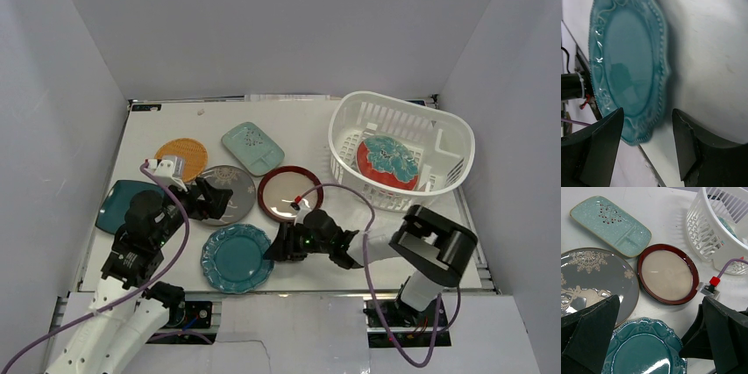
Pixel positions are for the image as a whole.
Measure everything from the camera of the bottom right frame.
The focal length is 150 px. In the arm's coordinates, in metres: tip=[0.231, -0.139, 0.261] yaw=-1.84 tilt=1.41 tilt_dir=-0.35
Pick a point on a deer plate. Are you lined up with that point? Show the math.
Deer plate: pixel (583, 278)
Spot straight below the gripper: (619, 336)
Error right in the image ~ -0.104 m
Error up in the image ~ 0.128 m
Image right, in the arm's axes = (cos(yaw), sin(yaw)) = (cos(-1.84), sin(-1.84)) = (-0.266, -0.964)
Image up, in the arm's axes = (-sin(yaw), cos(yaw)) = (0.964, -0.266)
Move = error right * image right + error up * image up = -0.104 * (-0.266, -0.964) + 0.128 * (0.964, -0.266) = (0.151, 0.066) m
New position = tip + move = (0.231, -0.139) + (0.151, 0.066) = (0.382, -0.073) m
Distance to move = sqrt(0.151**2 + 0.066**2) = 0.165 m
Lined up (within 0.02 m)? 0.165 >= 0.02, so no
